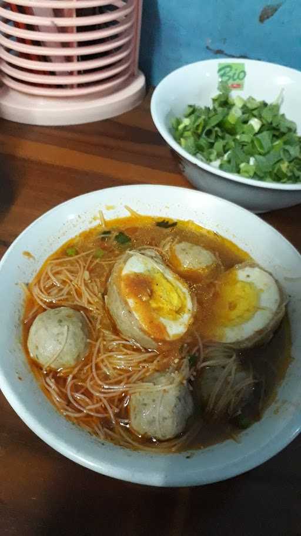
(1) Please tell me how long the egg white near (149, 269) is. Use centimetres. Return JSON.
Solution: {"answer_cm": 5.4}
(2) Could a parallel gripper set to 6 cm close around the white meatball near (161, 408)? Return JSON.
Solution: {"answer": true}
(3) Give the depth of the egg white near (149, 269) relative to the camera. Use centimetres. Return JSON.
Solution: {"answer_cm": 32.0}
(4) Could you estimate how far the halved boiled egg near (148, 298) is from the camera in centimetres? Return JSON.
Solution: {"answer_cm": 30.8}
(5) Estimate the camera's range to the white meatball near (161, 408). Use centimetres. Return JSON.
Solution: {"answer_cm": 27.2}
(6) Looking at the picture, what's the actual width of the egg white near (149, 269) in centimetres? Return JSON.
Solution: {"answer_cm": 3.3}
